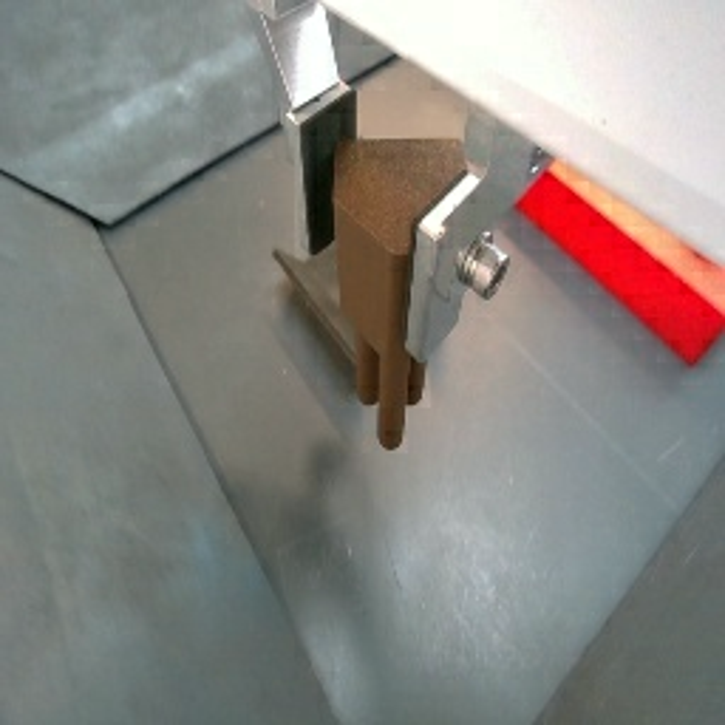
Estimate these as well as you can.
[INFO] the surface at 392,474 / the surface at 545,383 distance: 5.5 in
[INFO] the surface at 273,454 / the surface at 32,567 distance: 6.5 in
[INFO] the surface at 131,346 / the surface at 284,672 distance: 9.4 in
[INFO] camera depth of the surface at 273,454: 13.8 in
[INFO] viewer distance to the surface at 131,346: 14.7 in
